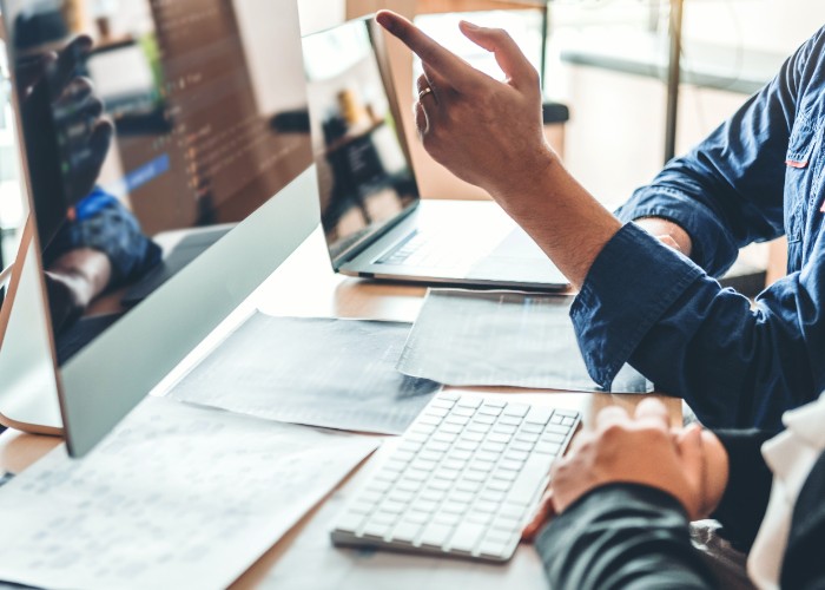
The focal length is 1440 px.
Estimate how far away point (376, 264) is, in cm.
153.2
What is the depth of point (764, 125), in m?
1.58
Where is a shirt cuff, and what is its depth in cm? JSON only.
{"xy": [626, 299], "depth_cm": 123.8}
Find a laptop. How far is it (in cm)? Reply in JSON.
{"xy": [390, 189], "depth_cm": 168.7}
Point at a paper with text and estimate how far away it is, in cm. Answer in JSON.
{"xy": [312, 374], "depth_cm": 127.5}
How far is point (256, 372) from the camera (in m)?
1.28
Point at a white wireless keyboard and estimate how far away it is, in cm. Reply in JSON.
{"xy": [459, 479], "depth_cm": 107.2}
